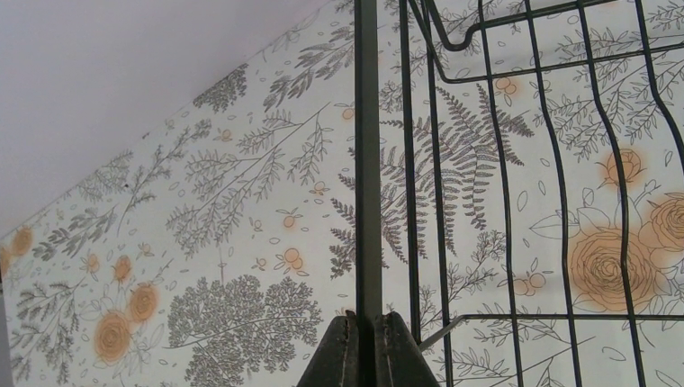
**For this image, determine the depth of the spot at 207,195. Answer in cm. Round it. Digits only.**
32

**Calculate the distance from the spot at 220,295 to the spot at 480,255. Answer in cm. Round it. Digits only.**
19

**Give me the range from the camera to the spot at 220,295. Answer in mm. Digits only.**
293

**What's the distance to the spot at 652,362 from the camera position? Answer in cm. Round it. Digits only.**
19

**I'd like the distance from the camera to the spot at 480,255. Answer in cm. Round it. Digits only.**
23

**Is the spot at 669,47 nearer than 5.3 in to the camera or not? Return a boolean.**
false

